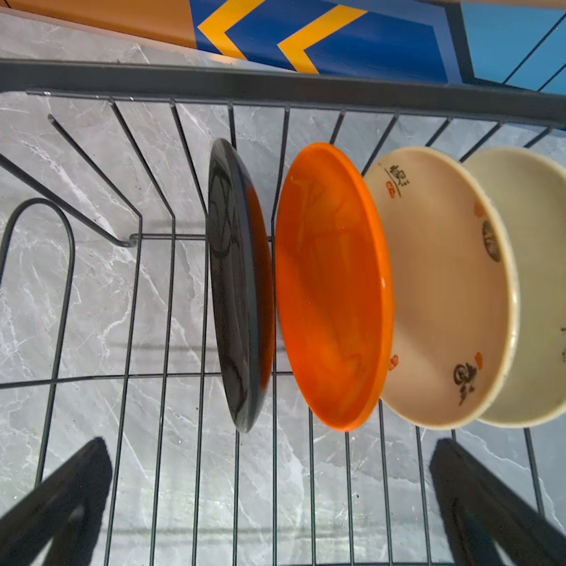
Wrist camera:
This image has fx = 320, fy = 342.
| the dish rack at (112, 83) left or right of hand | left |
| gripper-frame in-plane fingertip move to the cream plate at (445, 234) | 95 millimetres right / 28 millimetres up |
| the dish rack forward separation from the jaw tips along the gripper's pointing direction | 88 millimetres |
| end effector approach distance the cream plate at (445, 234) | 101 millimetres |
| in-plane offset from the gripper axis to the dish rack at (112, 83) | 65 millimetres left / 94 millimetres up |
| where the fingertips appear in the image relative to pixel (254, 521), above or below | above |
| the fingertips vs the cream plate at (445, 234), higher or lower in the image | lower |
